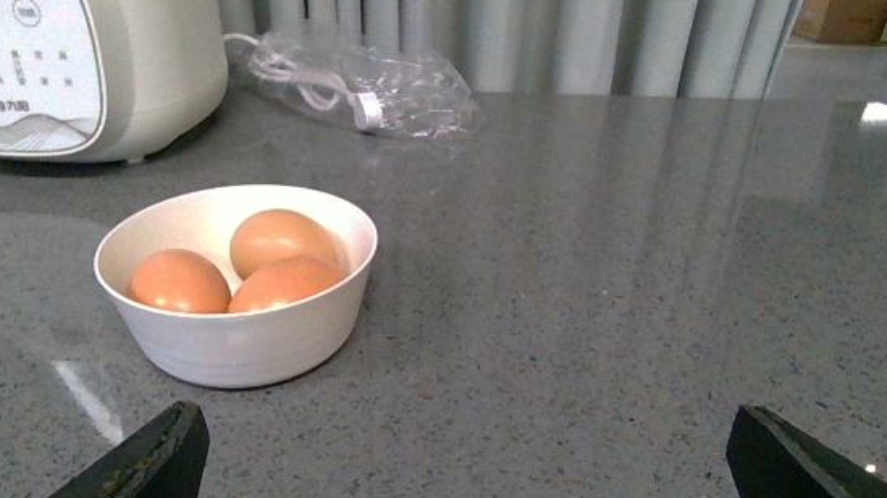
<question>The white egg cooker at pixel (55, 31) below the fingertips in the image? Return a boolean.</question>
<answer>False.</answer>
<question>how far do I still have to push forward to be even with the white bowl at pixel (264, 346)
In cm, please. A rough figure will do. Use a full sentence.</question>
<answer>The approach-axis offset between the TCP and the white bowl at pixel (264, 346) is 12 cm.</answer>
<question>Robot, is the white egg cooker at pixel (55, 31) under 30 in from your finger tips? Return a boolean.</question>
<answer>True</answer>
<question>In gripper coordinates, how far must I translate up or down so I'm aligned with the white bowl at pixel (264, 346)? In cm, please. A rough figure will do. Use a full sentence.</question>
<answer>In the gripper's own frame, the vertical correction needed to align with the white bowl at pixel (264, 346) is 7 cm down.</answer>
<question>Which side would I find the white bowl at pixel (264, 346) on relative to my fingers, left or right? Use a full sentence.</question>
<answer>Relative to the end effector, the white bowl at pixel (264, 346) falls on the left.</answer>
